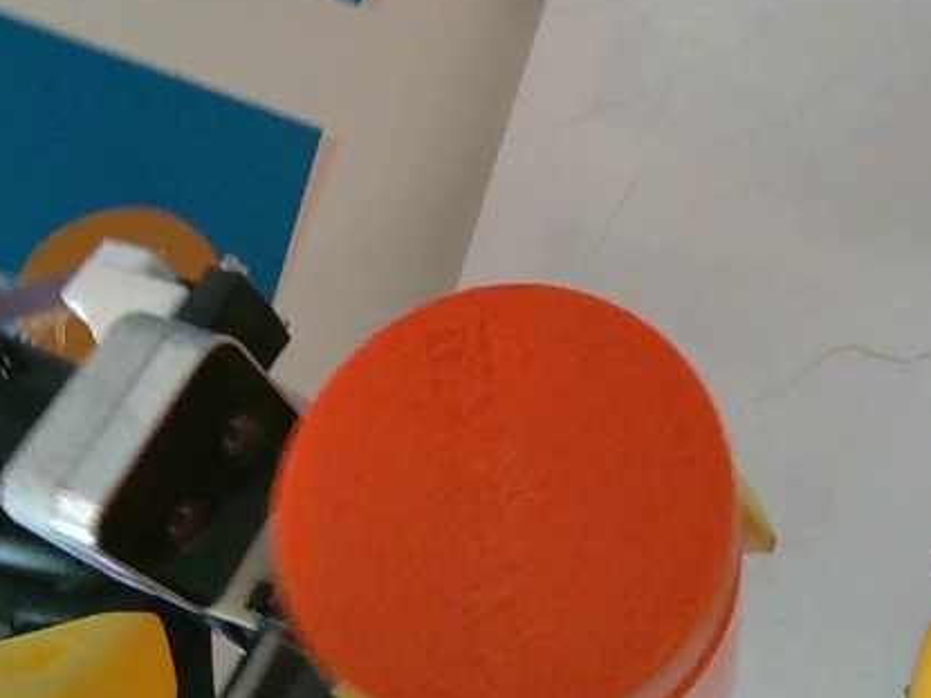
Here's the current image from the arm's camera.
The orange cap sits 0.02 m from the gripper's fingertips.
